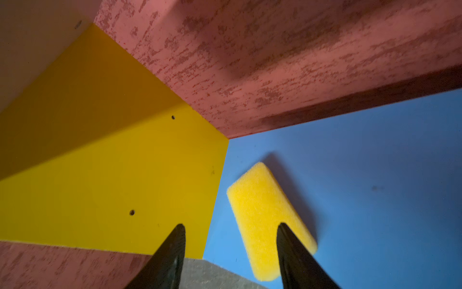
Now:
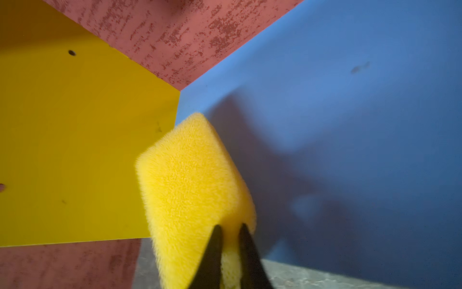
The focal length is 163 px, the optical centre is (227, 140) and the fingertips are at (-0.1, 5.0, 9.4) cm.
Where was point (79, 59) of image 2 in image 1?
[176, 121]
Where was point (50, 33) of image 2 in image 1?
[164, 105]
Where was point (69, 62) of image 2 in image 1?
[171, 124]
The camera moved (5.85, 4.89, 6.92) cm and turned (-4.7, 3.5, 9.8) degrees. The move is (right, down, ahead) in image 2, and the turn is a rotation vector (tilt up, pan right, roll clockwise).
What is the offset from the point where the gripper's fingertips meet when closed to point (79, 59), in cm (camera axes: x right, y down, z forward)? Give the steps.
Same point in image 1: (176, 121)
Lens distortion: small
With the camera's turn undone = (176, 121) rotated by (4.7, -3.5, -9.8) degrees = (160, 117)
Shift in x = 160 - 79 = 81 px
Pixels from centre = 160 - 227 = -67 px
Depth = (focal length · move right - pixels from centre · move ahead) / shift = (163 · 5.85 - (-67) · 6.92) / 81 = (953.55 - (-463.64)) / 81 = 1417.19 / 81 = 17.5 cm
Right of the camera ≈ -16.1 cm
Down from the camera ≈ -8.2 cm
Offset = (right, down, depth) - fingertips = (-16.1, -8.2, 17.5) - (-0.1, 5.0, 9.4) = (-16.0, -13.2, 8.1) cm
Between the fingers? no
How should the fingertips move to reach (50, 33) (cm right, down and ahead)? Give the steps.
Same point in image 1: (164, 105)
Lens distortion: small
With the camera's turn undone = (164, 105) rotated by (4.7, -3.5, -9.8) degrees = (144, 102)
Shift in x = 144 - 50 = 94 px
Pixels from centre = 144 - 227 = -83 px
Depth = (focal length · move right - pixels from centre · move ahead) / shift = (163 · 5.85 - (-83) · 6.92) / 94 = (953.55 - (-574.36)) / 94 = 1527.91 / 94 = 16.3 cm
Right of the camera ≈ -18.0 cm
Down from the camera ≈ -10.1 cm
Offset = (right, down, depth) - fingertips = (-18.0, -10.1, 16.3) - (-0.1, 5.0, 9.4) = (-17.9, -15.1, 6.9) cm
Between the fingers? no
